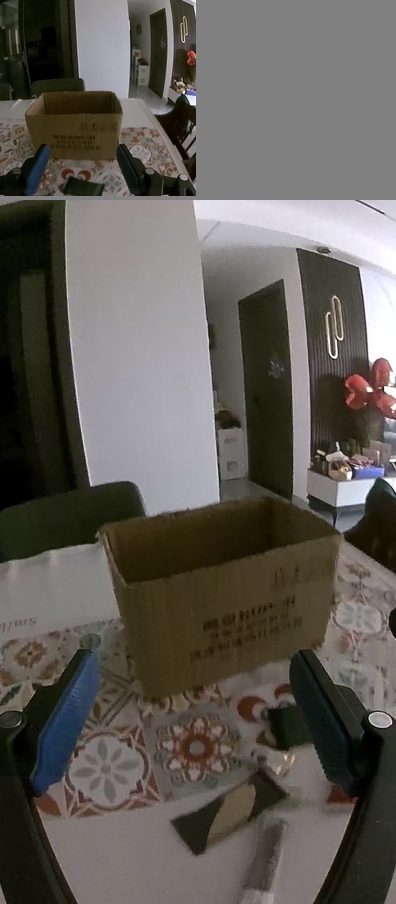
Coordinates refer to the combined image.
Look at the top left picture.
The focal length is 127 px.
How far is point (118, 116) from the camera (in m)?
0.263
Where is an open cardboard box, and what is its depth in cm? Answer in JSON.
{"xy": [75, 126], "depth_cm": 28.1}
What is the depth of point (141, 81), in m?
3.274
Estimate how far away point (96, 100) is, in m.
0.402
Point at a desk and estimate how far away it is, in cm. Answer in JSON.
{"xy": [140, 112], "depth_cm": 56.5}
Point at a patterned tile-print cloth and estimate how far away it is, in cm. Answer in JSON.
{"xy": [7, 144], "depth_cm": 40.2}
